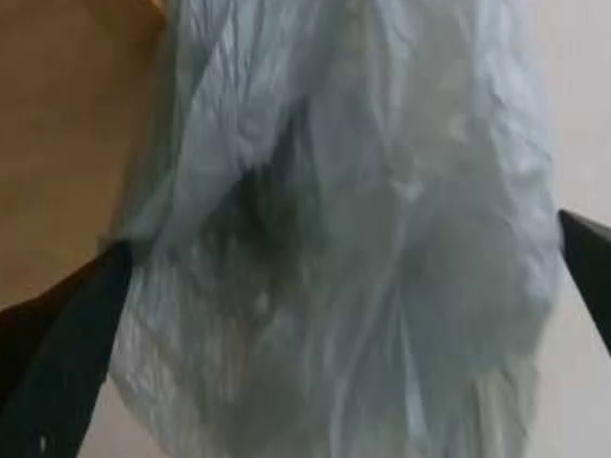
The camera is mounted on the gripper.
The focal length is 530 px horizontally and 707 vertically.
1. Kindly provide the distance between the surface at (265, 50) and the surface at (551, 400).
Options: 0.121m | 0.246m | 0.172m | 0.351m
0.246m
2. Guess how far the surface at (177, 277) is from the lens.
Options: 0.079m | 0.123m
0.123m
3. What's the distance to the surface at (569, 44) from the camera position?
Options: 0.213m | 0.314m
0.314m
4. Please tell me whether the surface at (265, 50) or the surface at (569, 173) is farther from the camera.
Options: the surface at (569, 173) | the surface at (265, 50)
the surface at (569, 173)
